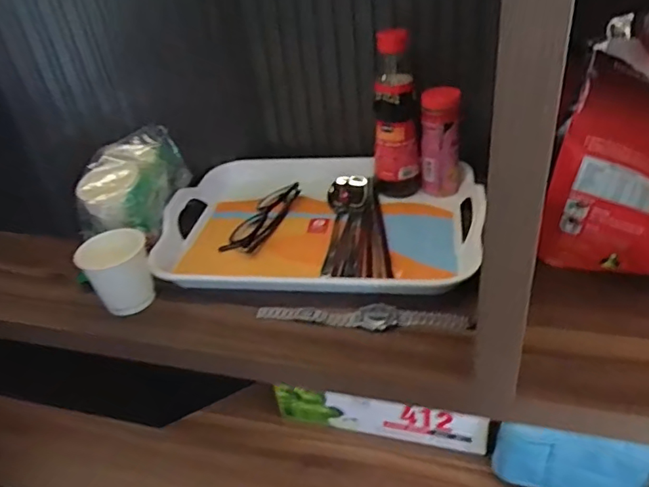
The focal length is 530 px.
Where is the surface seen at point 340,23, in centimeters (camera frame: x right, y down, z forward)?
(1.9, -26.1, 62.9)

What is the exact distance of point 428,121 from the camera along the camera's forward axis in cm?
60.5

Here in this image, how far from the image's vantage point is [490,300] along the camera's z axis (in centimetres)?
36.9

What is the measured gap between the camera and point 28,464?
0.90 m

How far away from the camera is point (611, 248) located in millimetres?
497

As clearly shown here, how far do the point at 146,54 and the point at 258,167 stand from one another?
210 millimetres

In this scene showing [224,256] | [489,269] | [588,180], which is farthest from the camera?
[224,256]

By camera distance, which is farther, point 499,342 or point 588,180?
point 588,180

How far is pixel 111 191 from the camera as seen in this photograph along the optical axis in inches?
21.27

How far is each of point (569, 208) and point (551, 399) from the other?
6.91 inches

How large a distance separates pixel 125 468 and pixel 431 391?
2.289 feet

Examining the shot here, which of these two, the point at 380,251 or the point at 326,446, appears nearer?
the point at 380,251

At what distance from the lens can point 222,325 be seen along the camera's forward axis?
503 millimetres

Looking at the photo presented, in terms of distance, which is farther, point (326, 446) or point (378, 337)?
point (326, 446)

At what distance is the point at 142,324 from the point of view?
52.3 centimetres

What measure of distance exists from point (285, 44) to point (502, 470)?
662 millimetres

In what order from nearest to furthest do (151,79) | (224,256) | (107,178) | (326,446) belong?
(107,178)
(224,256)
(151,79)
(326,446)

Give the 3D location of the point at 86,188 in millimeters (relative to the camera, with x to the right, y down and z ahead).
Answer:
(-235, -54, 524)

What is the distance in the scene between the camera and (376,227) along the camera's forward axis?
609 mm

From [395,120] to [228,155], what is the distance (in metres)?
0.25

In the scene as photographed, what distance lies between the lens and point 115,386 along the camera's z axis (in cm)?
89.6

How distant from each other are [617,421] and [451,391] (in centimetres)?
13.3

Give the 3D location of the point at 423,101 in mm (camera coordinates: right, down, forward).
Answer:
(112, -161, 597)
